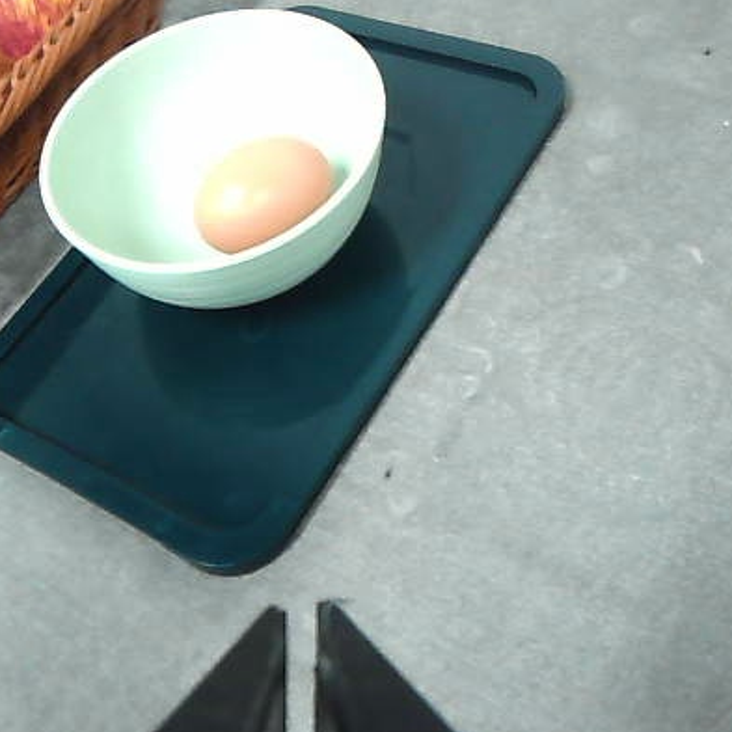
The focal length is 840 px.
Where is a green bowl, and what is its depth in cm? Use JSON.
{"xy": [136, 155], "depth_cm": 35.0}
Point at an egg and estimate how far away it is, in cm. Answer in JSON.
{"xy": [261, 194], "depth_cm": 32.0}
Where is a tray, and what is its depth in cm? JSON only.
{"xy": [246, 433], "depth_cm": 31.9}
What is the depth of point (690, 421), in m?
0.29
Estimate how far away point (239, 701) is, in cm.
9.4
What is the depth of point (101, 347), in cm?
35.3
